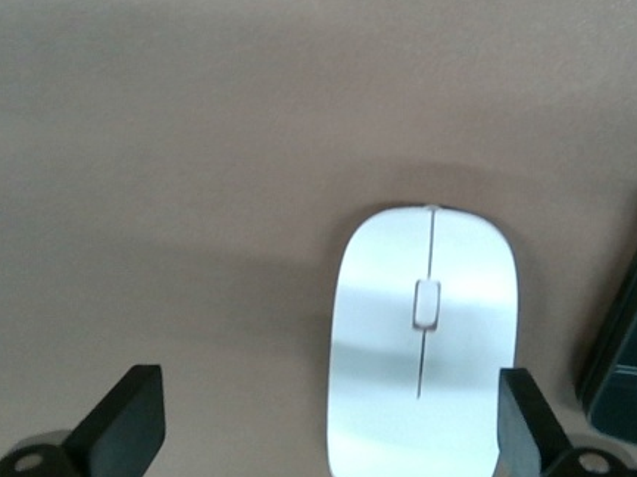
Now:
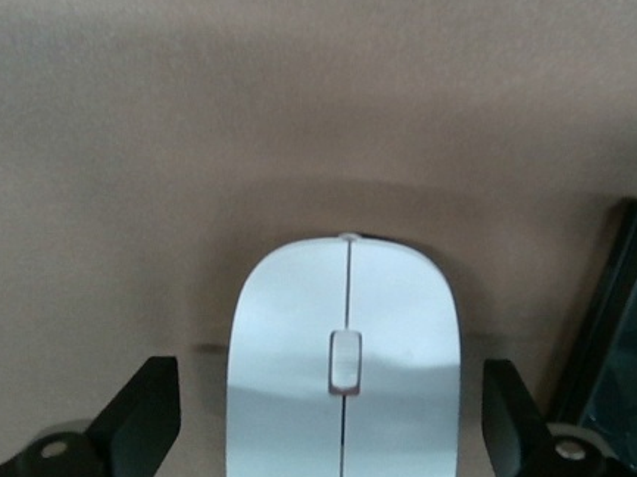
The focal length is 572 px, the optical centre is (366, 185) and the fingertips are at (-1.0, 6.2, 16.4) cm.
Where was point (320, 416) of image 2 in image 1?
[404, 345]
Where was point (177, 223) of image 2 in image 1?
[295, 190]
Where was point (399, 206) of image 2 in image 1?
[473, 185]
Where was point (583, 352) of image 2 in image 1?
[618, 311]
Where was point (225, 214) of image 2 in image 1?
[335, 185]
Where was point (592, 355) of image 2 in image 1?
[625, 315]
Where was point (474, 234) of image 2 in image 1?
[533, 211]
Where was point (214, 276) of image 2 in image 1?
[323, 234]
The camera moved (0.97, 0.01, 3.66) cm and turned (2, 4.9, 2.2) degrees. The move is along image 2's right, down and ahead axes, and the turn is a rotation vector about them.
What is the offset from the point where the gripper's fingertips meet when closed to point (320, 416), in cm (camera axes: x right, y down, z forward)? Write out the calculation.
Match in image 1: (404, 345)
Lens distortion: small
With the camera's turn undone = (404, 345) rotated by (-2, -4.9, -2.2) degrees = (362, 366)
Parallax in y = 366 - 416 = -50 px
Pixels from centre = 366 - 185 = 181 px
Depth = (focal length · move down - pixels from centre · move ahead) / parallax = (572 · 0.01 - 181 · 3.66) / (-50) = (5.72 - 662.46) / (-50) = -656.74 / (-50) = 13.1 cm
Right of the camera = (x - centre x) · depth / focal length = (320 - 366) · 13.1 / 572 = -1.1 cm
Down from the camera = (y - centre y) · depth / focal length = (416 - 185) · 13.1 / 572 = 5.3 cm
From the fingertips = (right, down, depth) - fingertips = (-1.1, 5.3, 13.1) - (-1.0, 6.2, 16.4) = (-0.1, -0.9, -3.3) cm
Would the fingertips close on that exact spot? maybe
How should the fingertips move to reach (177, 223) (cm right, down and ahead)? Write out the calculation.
Match in image 1: (295, 190)
Lens distortion: small
With the camera's turn undone = (295, 190) rotated by (-2, -4.9, -2.2) degrees = (245, 214)
Parallax in x = 245 - 177 = 68 px
Pixels from centre = 245 - 366 = -121 px
Depth = (focal length · move right - pixels from centre · move ahead) / parallax = (572 · 0.97 - (-121) · 3.66) / 68 = (554.84 - (-442.86)) / 68 = 997.7 / 68 = 14.7 cm
Right of the camera = (x - centre x) · depth / focal length = (177 - 366) · 14.7 / 572 = -4.9 cm
Down from the camera = (y - centre y) · depth / focal length = (223 - 185) · 14.7 / 572 = 1.0 cm
From the fingertips = (right, down, depth) - fingertips = (-4.9, 1.0, 14.7) - (-1.0, 6.2, 16.4) = (-3.9, -5.2, -1.7) cm
Would the fingertips close on that exact spot? no
